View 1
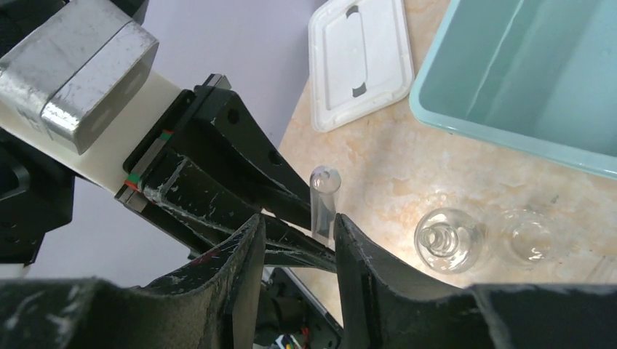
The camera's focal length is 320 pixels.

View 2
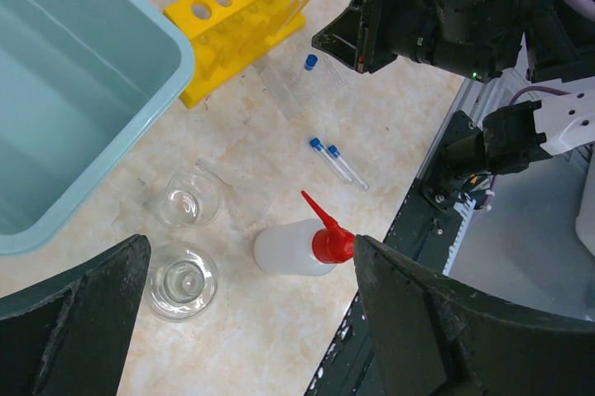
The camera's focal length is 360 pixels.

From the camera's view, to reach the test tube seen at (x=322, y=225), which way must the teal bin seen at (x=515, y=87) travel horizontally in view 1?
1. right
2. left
2. left
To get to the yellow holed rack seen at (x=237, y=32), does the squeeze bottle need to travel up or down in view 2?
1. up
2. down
1. up
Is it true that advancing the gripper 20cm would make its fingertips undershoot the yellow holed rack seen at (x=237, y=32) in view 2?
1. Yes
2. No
1. Yes
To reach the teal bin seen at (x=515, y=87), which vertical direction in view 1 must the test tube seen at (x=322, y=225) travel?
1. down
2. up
2. up
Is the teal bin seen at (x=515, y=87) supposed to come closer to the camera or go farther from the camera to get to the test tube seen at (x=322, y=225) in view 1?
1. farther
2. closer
2. closer
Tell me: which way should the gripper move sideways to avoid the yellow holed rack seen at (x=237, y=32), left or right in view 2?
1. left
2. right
2. right
